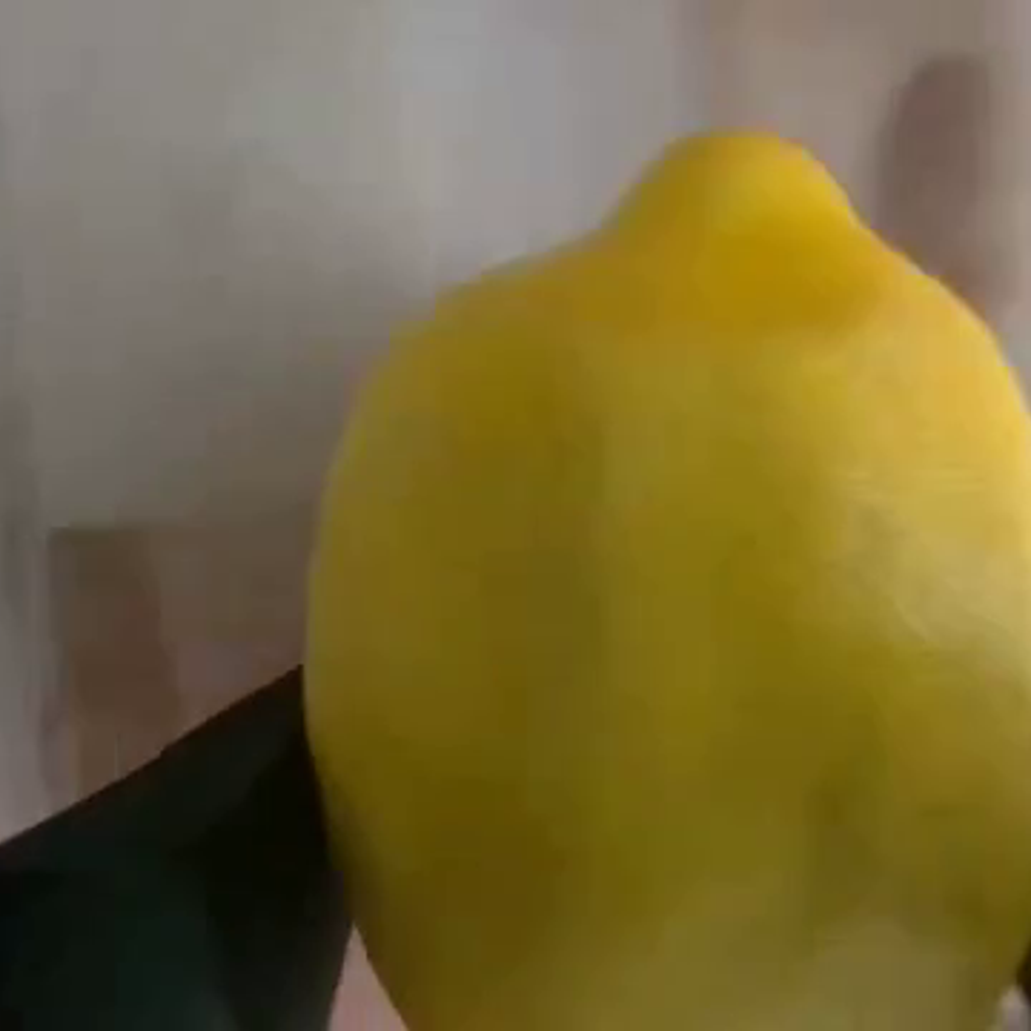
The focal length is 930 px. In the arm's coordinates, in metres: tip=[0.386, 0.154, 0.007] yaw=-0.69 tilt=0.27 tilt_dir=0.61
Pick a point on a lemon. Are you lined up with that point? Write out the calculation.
Lemon: pixel (691, 577)
Spot straight below the gripper: (677, 676)
Error right in the image ~ -0.007 m
Error up in the image ~ 0.018 m
Image right, in the arm's axes = (cos(yaw), sin(yaw)) = (cos(-0.69), sin(-0.69)) = (0.771, -0.637)
Image up, in the arm's axes = (-sin(yaw), cos(yaw)) = (0.637, 0.771)
Move = error right * image right + error up * image up = -0.007 * (0.771, -0.637) + 0.018 * (0.637, 0.771) = (0.006, 0.018) m
Goal = tip + move = (0.386, 0.154) + (0.006, 0.018) = (0.392, 0.172) m
Length of the move = sqrt(0.006**2 + 0.018**2) = 0.019 m
Lined up (within 0.02 m)? 0.019 < 0.02, so yes
